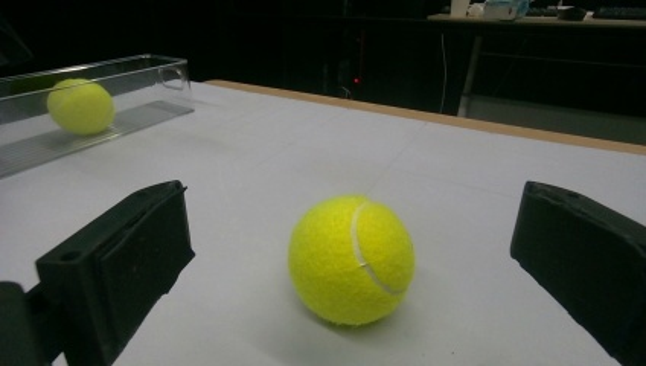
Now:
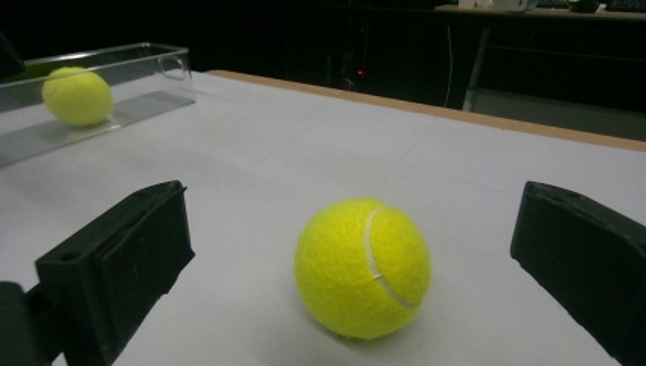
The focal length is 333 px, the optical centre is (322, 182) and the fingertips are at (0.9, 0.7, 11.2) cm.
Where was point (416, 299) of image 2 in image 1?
[400, 286]
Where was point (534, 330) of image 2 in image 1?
[517, 318]
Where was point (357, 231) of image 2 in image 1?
[344, 223]
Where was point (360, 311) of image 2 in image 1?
[348, 297]
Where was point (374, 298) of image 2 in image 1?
[360, 284]
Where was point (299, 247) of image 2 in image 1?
[292, 241]
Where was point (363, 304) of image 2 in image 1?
[350, 290]
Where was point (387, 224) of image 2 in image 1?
[372, 218]
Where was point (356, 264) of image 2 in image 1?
[343, 253]
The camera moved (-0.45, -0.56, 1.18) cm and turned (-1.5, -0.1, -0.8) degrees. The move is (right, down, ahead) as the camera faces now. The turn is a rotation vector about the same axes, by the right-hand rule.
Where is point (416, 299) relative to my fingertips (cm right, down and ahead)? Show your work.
Match in image 1: (400, 286)
Lens distortion: small
Corrected for the turn = (400, 286) rotated by (1.5, 0.1, 0.8) degrees = (399, 278)
Parallax in y = 278 - 299 = -21 px
Pixels from centre = 278 - 182 = 96 px
Depth = (focal length * move down - pixels from centre * move ahead) / parallax = (333 * (-0.56) - 96 * 1.18) / (-21) = (-186.48 - 113.28) / (-21) = -299.76 / (-21) = 14.3 cm
Right of the camera = (x - centre x) * depth / focal length = (416 - 322) * 14.3 / 333 = 4.0 cm
Down from the camera = (y - centre y) * depth / focal length = (299 - 182) * 14.3 / 333 = 5.0 cm
From the fingertips = (right, down, depth) - fingertips = (4.0, 5.0, 14.3) - (0.9, 0.7, 11.2) = (3.1, 4.3, 3.1) cm
Between the fingers? no
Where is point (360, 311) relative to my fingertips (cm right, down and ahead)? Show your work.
Match in image 1: (348, 297)
Lens distortion: small
Corrected for the turn = (348, 297) rotated by (1.5, 0.1, 0.8) degrees = (347, 288)
Parallax in y = 288 - 311 = -23 px
Pixels from centre = 288 - 182 = 106 px
Depth = (focal length * move down - pixels from centre * move ahead) / parallax = (333 * (-0.56) - 106 * 1.18) / (-23) = (-186.48 - 125.08) / (-23) = -311.56 / (-23) = 13.5 cm
Right of the camera = (x - centre x) * depth / focal length = (360 - 322) * 13.5 / 333 = 1.5 cm
Down from the camera = (y - centre y) * depth / focal length = (311 - 182) * 13.5 / 333 = 5.2 cm
From the fingertips = (right, down, depth) - fingertips = (1.5, 5.2, 13.5) - (0.9, 0.7, 11.2) = (0.6, 4.5, 2.3) cm
Between the fingers? no
